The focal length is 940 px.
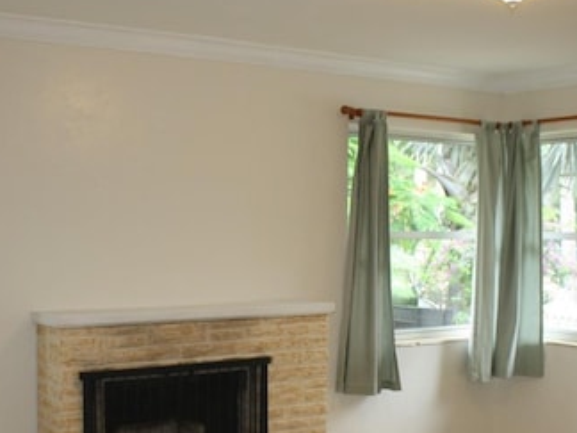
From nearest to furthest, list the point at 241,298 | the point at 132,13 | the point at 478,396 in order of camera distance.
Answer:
the point at 132,13 < the point at 241,298 < the point at 478,396

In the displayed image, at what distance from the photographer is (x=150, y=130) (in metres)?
4.68

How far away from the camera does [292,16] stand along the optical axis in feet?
14.0

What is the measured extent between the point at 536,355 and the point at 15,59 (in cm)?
345

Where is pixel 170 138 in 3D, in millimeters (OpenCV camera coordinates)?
(-596, -392, 4741)

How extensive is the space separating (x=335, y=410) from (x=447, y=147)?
1.78m

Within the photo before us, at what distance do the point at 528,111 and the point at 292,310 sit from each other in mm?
2155

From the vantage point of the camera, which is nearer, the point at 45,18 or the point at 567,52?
the point at 45,18

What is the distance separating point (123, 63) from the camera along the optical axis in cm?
460

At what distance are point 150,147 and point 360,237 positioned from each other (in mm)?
1321

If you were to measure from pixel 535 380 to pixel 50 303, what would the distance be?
306 cm

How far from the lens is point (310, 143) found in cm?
524

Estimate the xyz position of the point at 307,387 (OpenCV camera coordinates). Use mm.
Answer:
(97, 892, 4878)

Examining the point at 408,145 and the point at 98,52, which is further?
the point at 408,145

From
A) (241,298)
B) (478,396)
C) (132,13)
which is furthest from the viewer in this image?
(478,396)

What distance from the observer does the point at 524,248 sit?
572cm

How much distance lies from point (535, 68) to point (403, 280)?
57.6 inches

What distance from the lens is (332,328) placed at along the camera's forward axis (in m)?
5.31

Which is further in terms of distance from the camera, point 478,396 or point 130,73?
point 478,396

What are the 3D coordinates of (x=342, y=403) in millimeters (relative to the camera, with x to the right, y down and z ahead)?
(311, 1070, 5354)

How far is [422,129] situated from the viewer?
5.69m

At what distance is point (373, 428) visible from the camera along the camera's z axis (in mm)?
5477

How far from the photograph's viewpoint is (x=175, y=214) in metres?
4.75
